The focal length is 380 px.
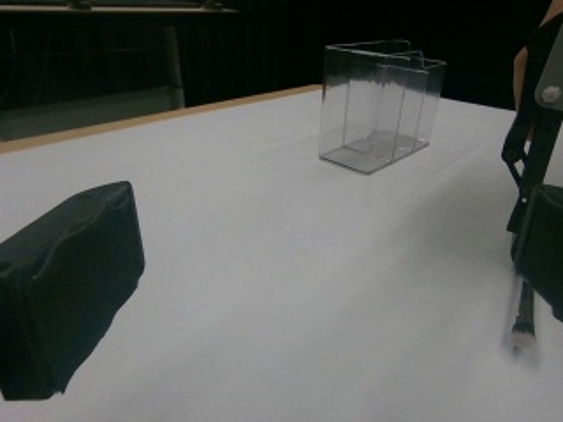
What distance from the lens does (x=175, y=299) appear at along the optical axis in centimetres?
20.0

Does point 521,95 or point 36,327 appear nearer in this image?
point 36,327

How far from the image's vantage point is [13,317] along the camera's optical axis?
5.8 centimetres

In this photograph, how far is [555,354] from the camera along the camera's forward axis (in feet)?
0.549

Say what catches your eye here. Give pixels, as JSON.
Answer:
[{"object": "clear compartment box", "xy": [380, 106]}]

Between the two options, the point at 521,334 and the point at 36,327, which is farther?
the point at 521,334

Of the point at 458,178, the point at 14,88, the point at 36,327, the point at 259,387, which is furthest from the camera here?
the point at 14,88

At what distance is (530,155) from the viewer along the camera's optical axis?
201 mm

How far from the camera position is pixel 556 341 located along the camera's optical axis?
0.569 feet

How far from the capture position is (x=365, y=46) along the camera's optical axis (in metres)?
0.363

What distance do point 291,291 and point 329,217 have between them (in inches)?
3.40

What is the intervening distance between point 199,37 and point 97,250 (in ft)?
6.153

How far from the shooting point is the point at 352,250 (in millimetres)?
240

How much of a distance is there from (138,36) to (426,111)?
1753 mm

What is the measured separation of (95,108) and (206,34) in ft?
1.901

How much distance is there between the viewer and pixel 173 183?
325mm

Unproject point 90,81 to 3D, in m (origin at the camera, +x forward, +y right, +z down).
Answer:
(1.768, -0.860, -0.585)

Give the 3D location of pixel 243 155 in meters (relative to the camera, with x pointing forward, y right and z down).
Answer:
(0.386, -0.037, -0.056)
